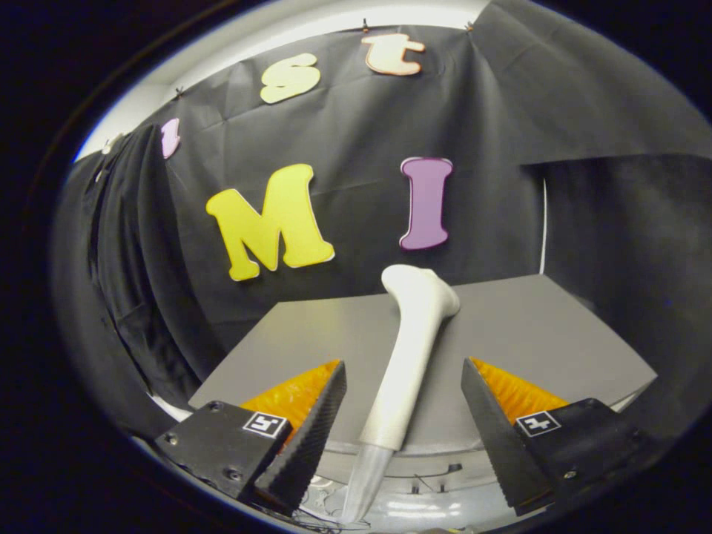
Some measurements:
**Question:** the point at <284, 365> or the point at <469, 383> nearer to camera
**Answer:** It's the point at <469, 383>.

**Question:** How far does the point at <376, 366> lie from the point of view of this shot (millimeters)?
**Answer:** Around 217 mm.

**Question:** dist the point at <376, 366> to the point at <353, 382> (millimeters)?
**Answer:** It comes to 31 mm.

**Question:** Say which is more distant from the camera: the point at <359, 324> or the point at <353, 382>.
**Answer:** The point at <359, 324> is further.

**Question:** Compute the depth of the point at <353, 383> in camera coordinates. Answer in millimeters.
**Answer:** Estimated at 200 mm.

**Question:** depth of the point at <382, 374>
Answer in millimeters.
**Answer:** Roughly 202 mm from the viewpoint.

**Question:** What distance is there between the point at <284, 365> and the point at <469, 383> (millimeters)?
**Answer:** Roughly 208 mm in a straight line.

